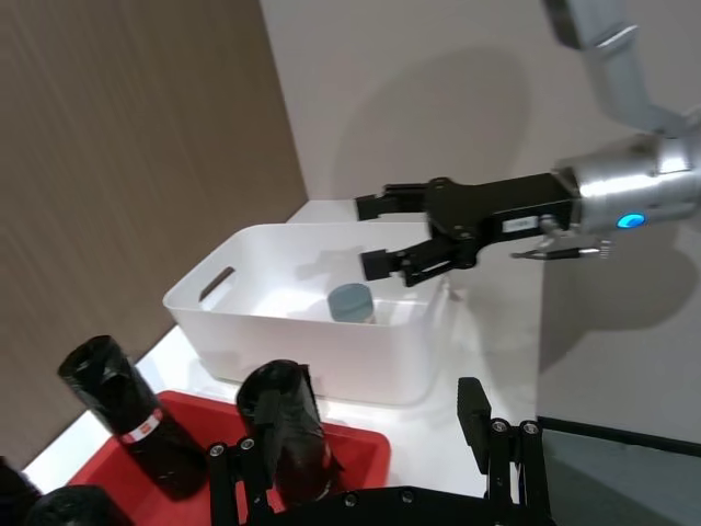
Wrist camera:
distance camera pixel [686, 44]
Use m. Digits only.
0.579

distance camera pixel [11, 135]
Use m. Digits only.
0.427

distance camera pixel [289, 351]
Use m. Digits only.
0.433

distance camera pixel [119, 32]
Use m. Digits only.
0.525

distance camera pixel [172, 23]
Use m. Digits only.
0.594

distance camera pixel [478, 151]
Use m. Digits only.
0.755

